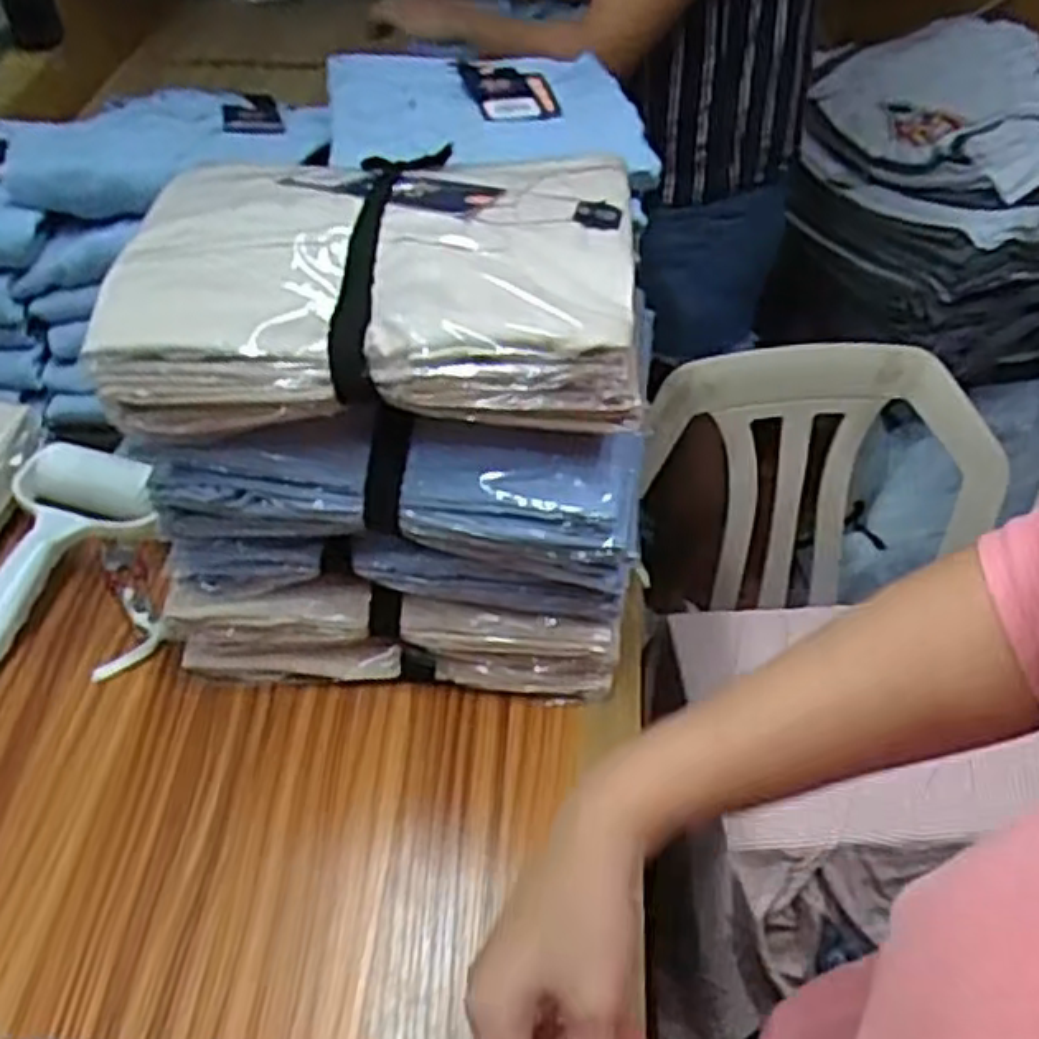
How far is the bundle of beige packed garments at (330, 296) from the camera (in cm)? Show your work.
Endpoints: (95, 300), (633, 296)
Actual span ≈ 27.8 cm
Apparent span = √((633 - 95)² + (300 - 296)²) = 538 px
Focal length ≈ 1030 px
Depth = focal length · actual span / apparent span = 1030 · 27.8 / 538 = 53.2 cm
